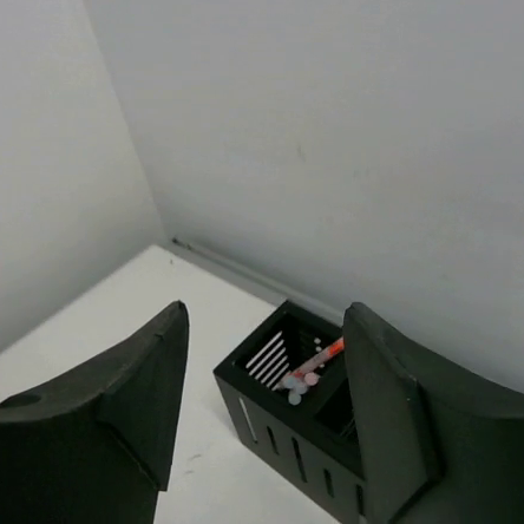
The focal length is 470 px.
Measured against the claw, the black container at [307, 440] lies right.
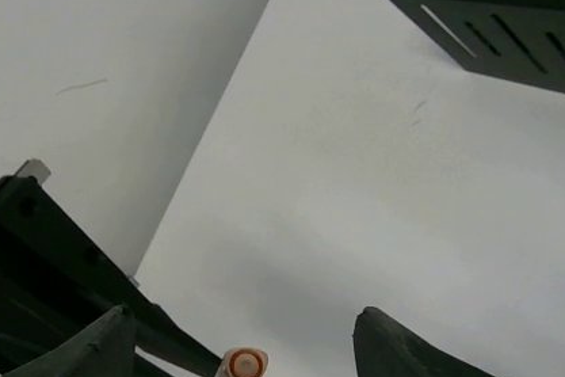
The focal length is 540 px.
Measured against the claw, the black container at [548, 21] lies right.
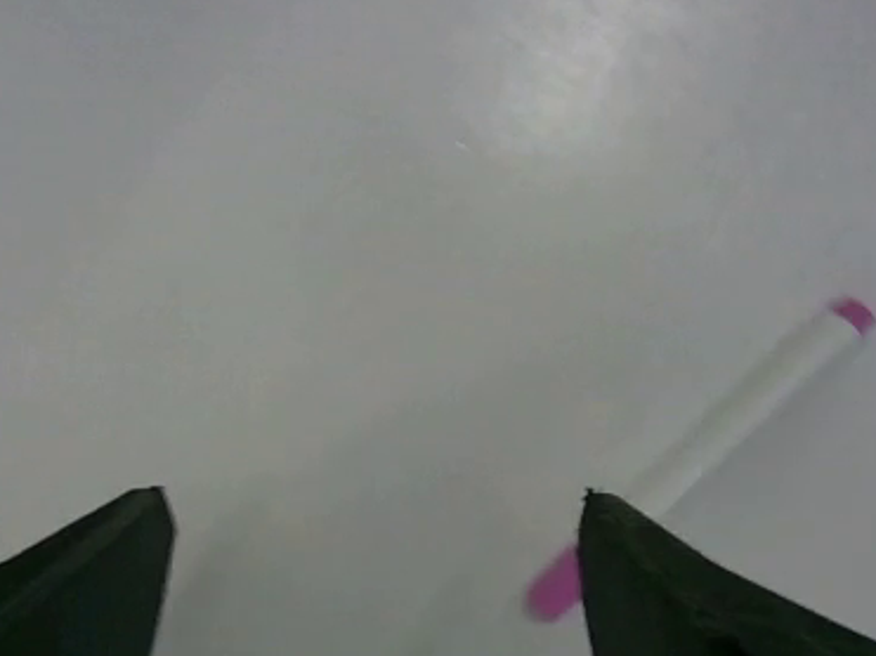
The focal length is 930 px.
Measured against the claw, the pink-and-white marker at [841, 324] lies right.
